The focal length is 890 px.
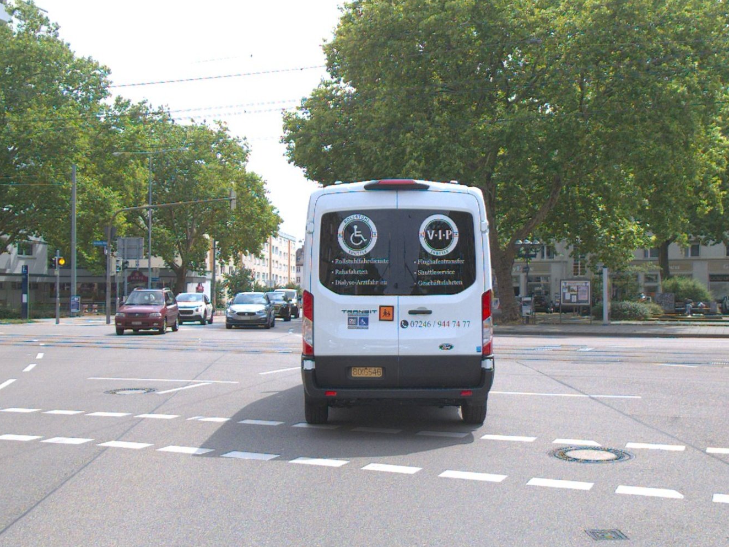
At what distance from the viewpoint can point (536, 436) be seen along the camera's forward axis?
350 inches

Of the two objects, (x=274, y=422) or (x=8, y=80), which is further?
(x=8, y=80)

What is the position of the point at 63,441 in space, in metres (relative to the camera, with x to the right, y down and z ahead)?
(-3.03, 1.61, 8.94)

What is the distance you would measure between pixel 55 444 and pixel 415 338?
3.67 m

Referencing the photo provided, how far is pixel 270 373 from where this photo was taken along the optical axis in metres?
15.7

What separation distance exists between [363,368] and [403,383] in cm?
41

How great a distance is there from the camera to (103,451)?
8.32 meters

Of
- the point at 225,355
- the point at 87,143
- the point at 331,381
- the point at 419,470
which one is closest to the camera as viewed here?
the point at 419,470

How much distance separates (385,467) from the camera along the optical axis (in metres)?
7.44

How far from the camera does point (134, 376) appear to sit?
15.5 meters

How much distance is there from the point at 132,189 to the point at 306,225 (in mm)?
66947

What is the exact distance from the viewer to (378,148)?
128 ft

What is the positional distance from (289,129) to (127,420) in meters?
32.9

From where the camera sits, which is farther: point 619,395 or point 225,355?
point 225,355

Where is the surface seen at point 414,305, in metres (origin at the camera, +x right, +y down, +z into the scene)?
(0.49, 0.29, 8.58)

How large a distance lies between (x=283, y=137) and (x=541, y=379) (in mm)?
31631

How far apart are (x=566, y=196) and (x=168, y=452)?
46.6m

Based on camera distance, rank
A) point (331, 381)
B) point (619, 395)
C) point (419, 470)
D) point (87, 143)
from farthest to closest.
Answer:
1. point (87, 143)
2. point (619, 395)
3. point (331, 381)
4. point (419, 470)

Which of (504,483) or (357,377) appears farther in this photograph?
(357,377)

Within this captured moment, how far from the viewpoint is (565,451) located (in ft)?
26.6

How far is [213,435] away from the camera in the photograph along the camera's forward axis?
362 inches

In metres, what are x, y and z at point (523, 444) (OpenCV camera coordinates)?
(1.52, 1.56, 8.49)

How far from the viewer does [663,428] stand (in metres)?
9.35
